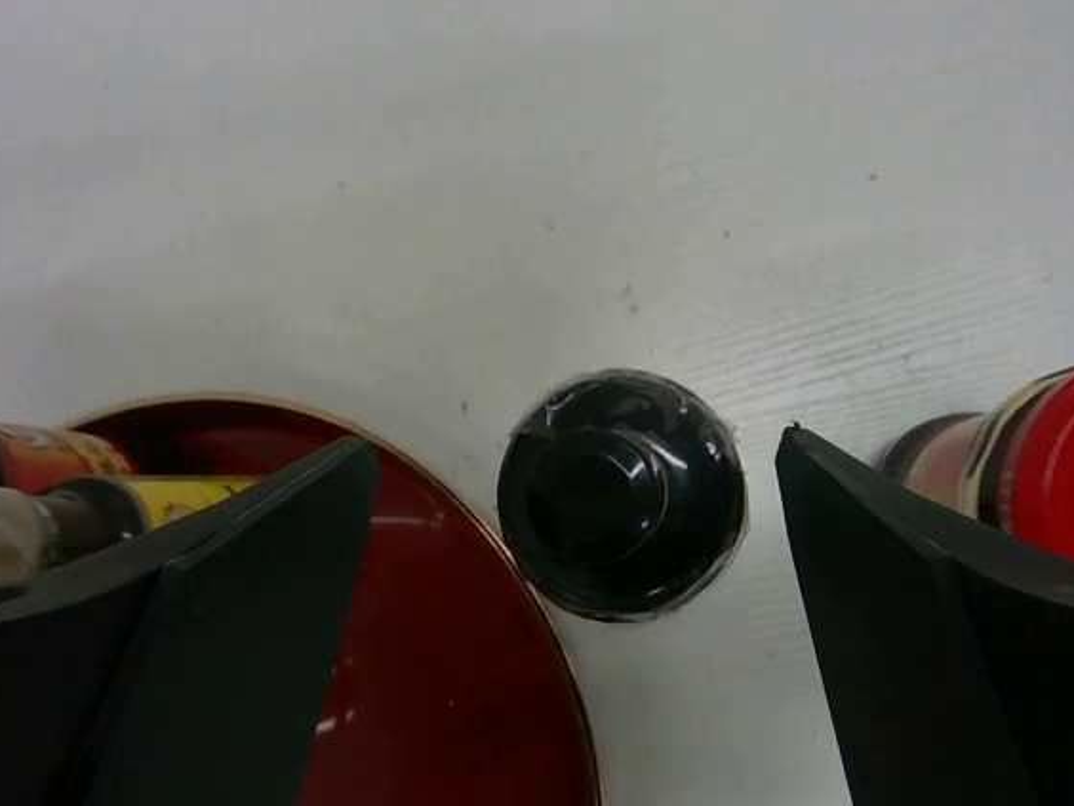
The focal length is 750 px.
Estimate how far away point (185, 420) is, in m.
0.286
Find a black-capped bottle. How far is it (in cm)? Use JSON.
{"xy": [621, 494], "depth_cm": 13.7}
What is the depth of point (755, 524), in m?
0.271
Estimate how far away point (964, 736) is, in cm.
7.5
